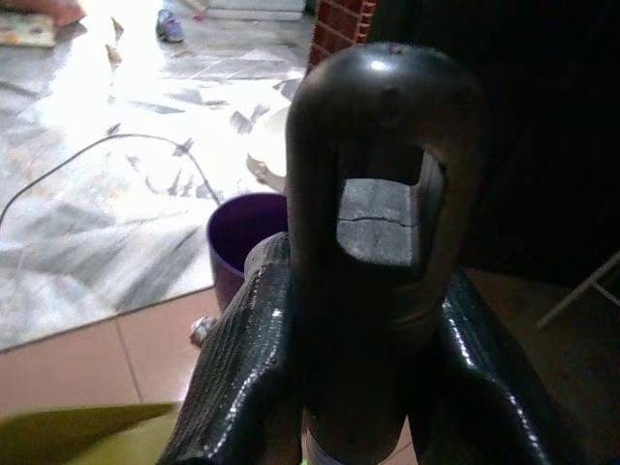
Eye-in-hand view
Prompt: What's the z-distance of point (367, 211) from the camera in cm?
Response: It's roughly 7 centimeters from the lens.

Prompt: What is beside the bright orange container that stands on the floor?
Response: The container is purple rather than orange, and the dark gripper appears beside it.

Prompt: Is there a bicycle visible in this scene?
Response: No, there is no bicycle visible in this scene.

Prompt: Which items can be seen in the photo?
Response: Dark gripper, purple container, thin cable, tiled floor, yellow-green object.

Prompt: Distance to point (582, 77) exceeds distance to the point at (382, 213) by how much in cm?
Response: About 82 centimeters.

